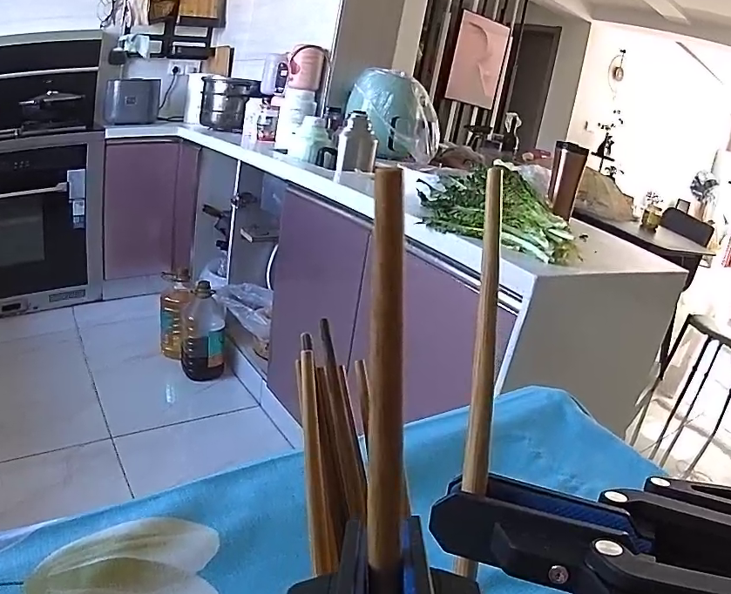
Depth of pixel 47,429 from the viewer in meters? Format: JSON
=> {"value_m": 1.42}
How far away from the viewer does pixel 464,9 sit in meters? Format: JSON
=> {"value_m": 3.36}
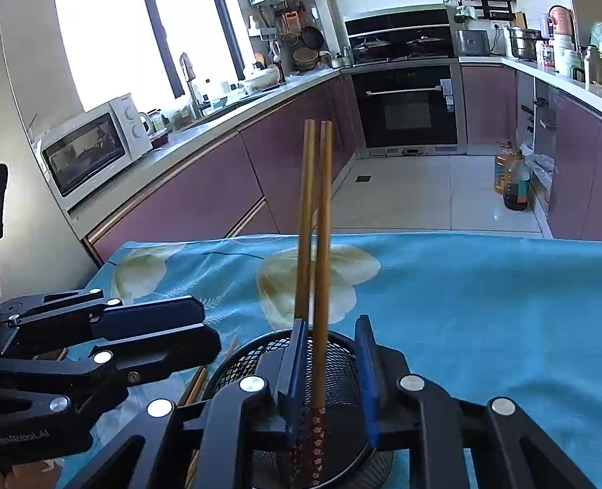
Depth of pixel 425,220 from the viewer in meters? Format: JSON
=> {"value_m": 1.55}
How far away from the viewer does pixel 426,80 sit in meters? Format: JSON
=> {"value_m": 1.82}
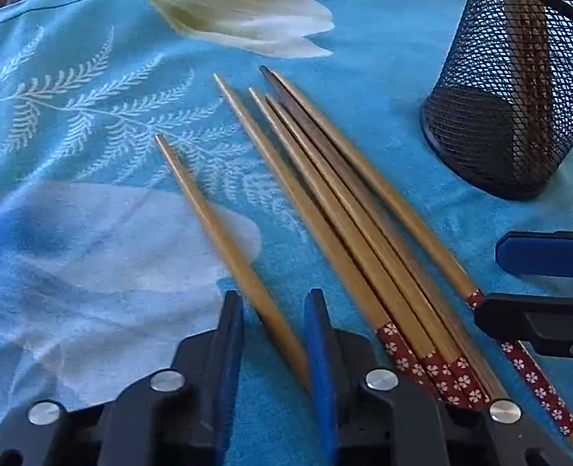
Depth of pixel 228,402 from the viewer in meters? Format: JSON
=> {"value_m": 0.08}
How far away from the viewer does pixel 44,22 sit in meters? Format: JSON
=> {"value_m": 0.19}
